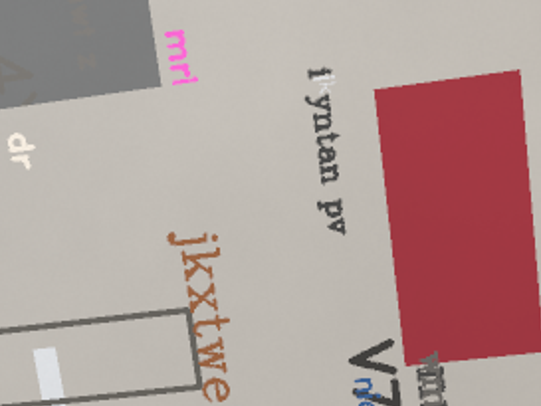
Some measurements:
1. Report the depth value at the box at x=256, y=234.
23.9 centimeters.
2. Let me know the depth of point x=104, y=20.
23.2 centimeters.
3. From the camera, how far is point x=333, y=6?
23.0 centimeters.
4. How far is point x=526, y=385 from me, looking through this camera?
24.3 centimeters.
5. Distance of point x=119, y=347 from the lens?
24.5 centimeters.
6. Is point x=165, y=266 less than 10 centimeters away from where the picture was taken? Yes or no?
No.
